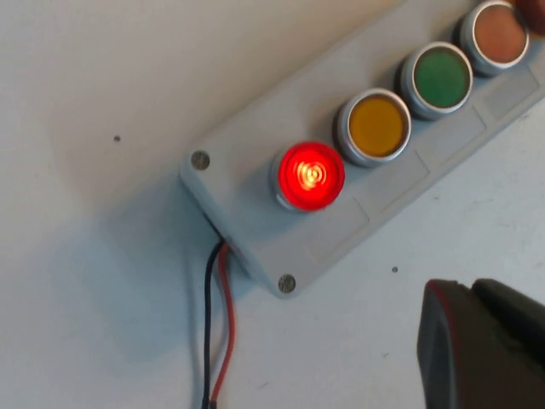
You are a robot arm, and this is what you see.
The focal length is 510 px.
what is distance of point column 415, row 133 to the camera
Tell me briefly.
Roughly 21.5 cm.
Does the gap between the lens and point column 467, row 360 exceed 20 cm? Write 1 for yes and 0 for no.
0
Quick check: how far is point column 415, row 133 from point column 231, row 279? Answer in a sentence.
The distance is about 11.6 cm.
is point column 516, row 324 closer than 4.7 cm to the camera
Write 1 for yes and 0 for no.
0
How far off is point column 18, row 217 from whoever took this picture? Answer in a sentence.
Its depth is about 24.8 cm.
